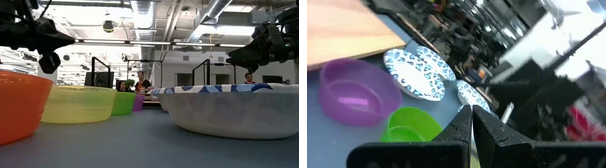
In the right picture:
From the camera, how far is the spot at 384,85?
Options: 31.1 centimeters | 14.8 centimeters
=> 31.1 centimeters
If I'm looking through this camera, how far away is the bowls at 471,96?
Options: 70.0 centimeters | 36.2 centimeters
=> 70.0 centimeters
Looking at this photo, is the spot at 567,13 or the spot at 367,95 farther from where the picture was taken?
Options: the spot at 567,13 | the spot at 367,95
=> the spot at 567,13
From the camera's point of view, is the spot at 542,38 or the spot at 390,44 farther away?
Options: the spot at 542,38 | the spot at 390,44
=> the spot at 542,38
What's the distance from my viewpoint to the spot at 567,156?
Options: 2.0 centimeters | 3.6 centimeters | 1.1 centimeters
=> 3.6 centimeters
